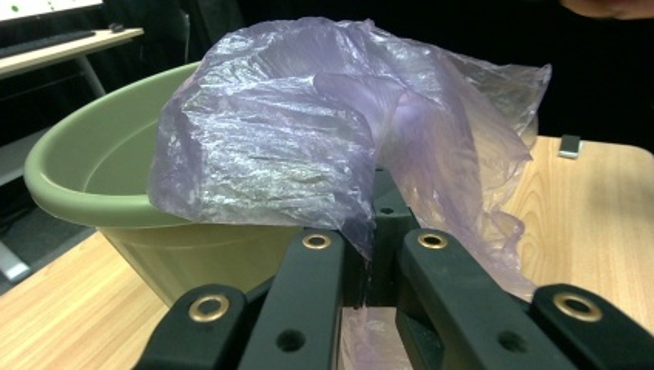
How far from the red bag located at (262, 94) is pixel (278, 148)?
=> No red bag in view.
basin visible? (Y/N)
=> Y.
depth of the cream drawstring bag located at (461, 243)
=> Not visible.
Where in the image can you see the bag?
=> (309, 131)
